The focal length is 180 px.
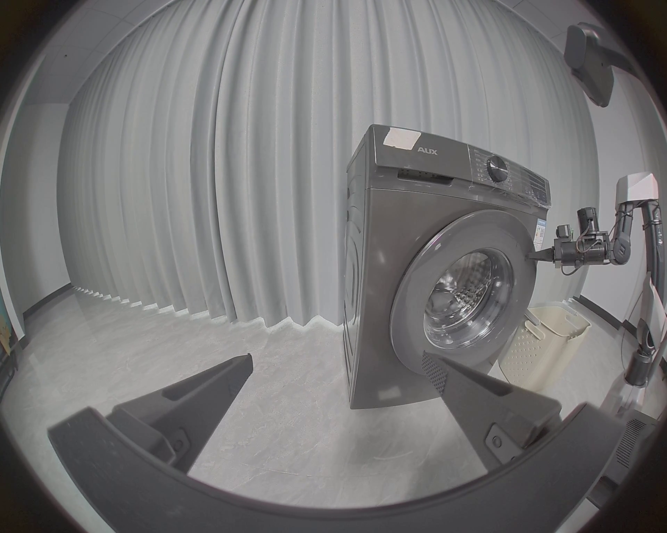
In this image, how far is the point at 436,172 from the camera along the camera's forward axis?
28.7cm

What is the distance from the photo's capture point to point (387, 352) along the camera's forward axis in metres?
0.442

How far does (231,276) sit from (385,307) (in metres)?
0.855

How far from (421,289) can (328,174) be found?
2.164 feet

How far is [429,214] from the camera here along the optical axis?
32.6cm

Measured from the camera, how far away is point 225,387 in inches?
2.73

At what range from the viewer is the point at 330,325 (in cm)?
104.2

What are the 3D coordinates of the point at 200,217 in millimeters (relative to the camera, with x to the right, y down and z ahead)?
(-711, -264, 824)

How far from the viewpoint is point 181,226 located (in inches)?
33.68

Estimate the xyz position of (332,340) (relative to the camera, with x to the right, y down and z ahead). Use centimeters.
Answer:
(0.4, 40.1, 92.7)

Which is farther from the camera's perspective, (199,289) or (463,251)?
(199,289)

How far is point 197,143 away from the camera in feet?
2.250

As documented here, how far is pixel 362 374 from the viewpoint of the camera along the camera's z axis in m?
0.470

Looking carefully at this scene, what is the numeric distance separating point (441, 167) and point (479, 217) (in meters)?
0.152

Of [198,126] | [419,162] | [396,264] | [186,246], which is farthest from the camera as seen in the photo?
[186,246]

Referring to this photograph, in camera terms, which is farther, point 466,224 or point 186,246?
point 186,246

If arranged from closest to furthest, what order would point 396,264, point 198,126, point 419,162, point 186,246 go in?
point 419,162, point 396,264, point 198,126, point 186,246

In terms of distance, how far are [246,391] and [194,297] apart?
2.446ft

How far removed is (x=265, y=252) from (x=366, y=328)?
26.68 inches

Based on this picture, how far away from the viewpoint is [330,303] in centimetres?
99.6

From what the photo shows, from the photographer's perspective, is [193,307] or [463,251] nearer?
[463,251]

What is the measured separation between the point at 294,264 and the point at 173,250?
76.8 centimetres

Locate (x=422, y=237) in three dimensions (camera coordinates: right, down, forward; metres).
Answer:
(0.185, -0.059, 0.343)
